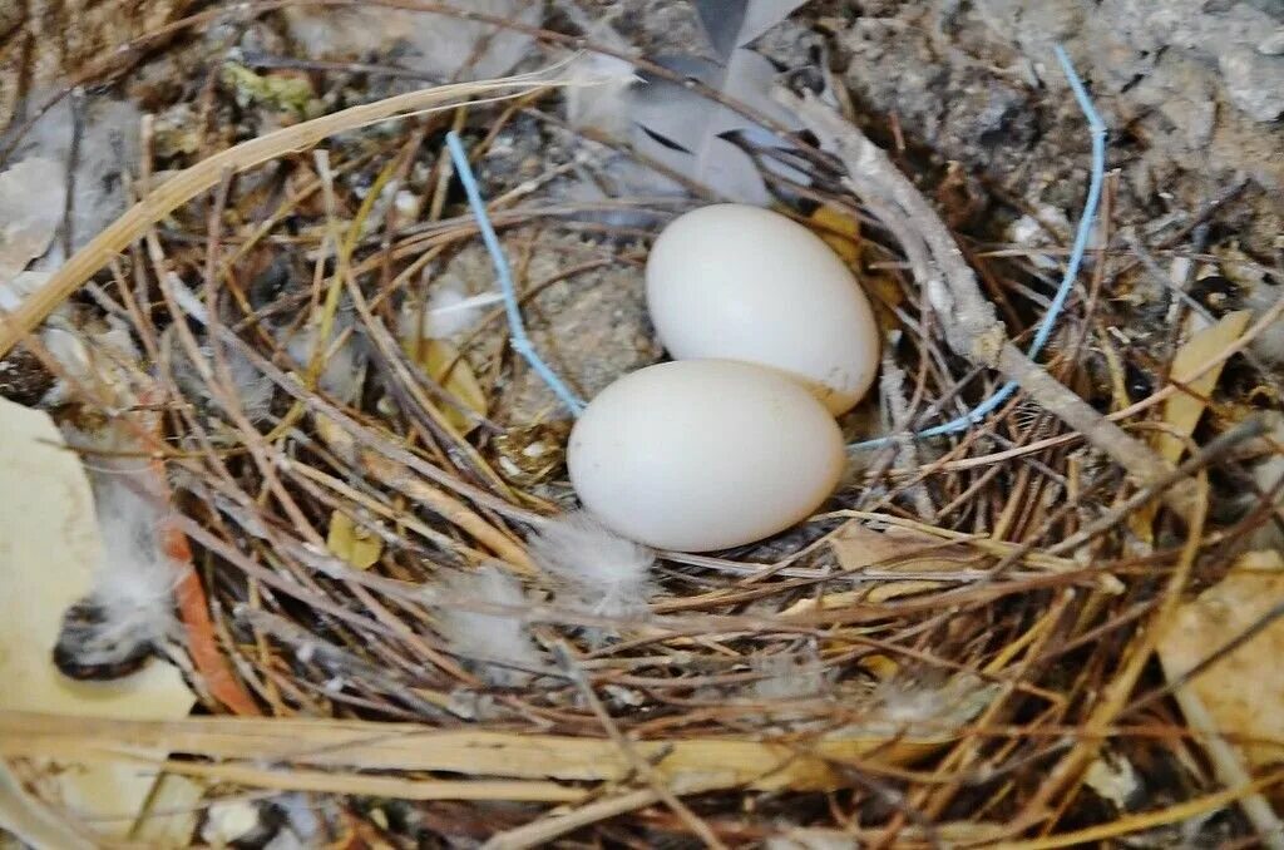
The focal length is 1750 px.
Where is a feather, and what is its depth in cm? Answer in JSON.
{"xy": [123, 582], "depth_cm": 23.0}
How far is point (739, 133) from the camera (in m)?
0.281
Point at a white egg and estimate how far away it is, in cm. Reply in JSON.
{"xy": [705, 455], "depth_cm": 23.9}
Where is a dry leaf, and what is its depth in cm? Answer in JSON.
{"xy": [889, 559], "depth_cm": 23.9}
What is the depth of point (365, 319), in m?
0.266
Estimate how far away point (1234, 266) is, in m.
0.252
